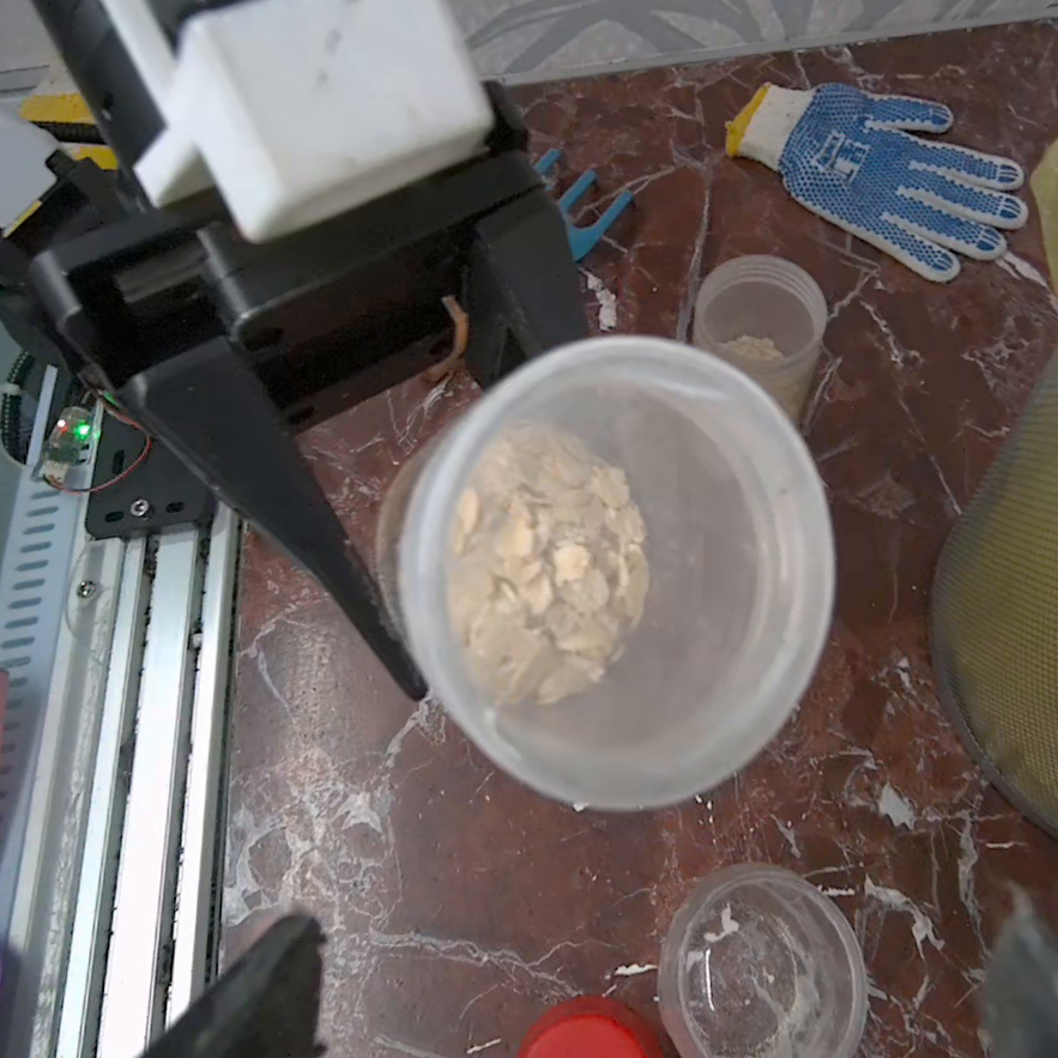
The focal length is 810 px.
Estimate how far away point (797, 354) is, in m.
0.385
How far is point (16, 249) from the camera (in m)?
0.381
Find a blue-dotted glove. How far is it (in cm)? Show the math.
Position in the image: (910, 192)
Endpoints: (761, 89), (1000, 230)
Apparent span = √((1000 − 761)² + (230 − 89)²) = 277 px
Physical span ≈ 20.5 cm
Depth = focal length × physical span / apparent span = 810 × 20.5 / 277 = 59.9 cm
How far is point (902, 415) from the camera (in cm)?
51.3
